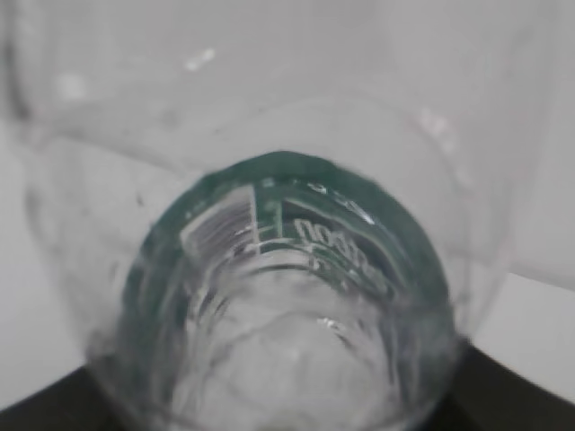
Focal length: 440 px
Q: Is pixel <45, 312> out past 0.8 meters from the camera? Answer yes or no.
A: no
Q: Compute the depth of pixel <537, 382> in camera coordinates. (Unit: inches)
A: 13.9 inches
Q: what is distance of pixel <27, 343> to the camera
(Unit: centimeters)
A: 35.2 centimeters
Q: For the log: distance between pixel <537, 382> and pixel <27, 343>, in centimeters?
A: 40.6 centimeters
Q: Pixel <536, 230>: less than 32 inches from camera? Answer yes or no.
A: yes
